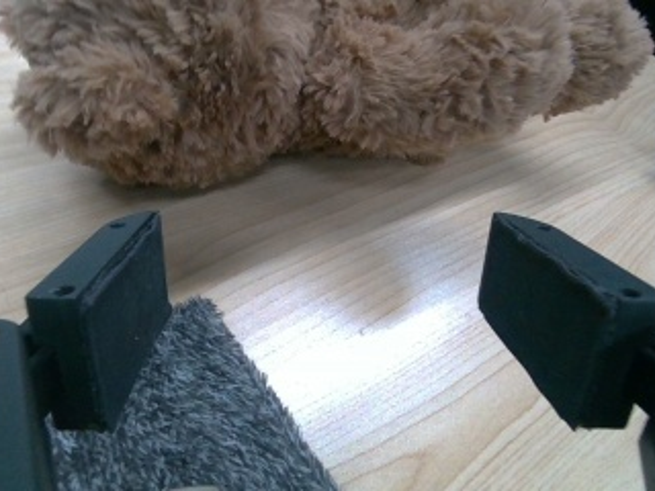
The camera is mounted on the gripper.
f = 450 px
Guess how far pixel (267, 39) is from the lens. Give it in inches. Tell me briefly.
Pixel (267, 39) sits 7.2 inches from the camera.

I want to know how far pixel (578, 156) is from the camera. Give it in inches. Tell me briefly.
The distance between the lens and pixel (578, 156) is 13.1 inches.

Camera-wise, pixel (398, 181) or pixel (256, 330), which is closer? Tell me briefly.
Between pixel (398, 181) and pixel (256, 330), the lens is nearest to pixel (256, 330).

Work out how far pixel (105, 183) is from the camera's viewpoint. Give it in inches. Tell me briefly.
The distance from the camera to pixel (105, 183) is 8.9 inches.

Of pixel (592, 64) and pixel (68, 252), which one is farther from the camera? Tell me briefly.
Of pixel (68, 252) and pixel (592, 64), the one sitting further away is pixel (592, 64).

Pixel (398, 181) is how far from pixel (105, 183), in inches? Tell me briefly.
The direct distance between pixel (105, 183) and pixel (398, 181) works out to 6.6 inches.

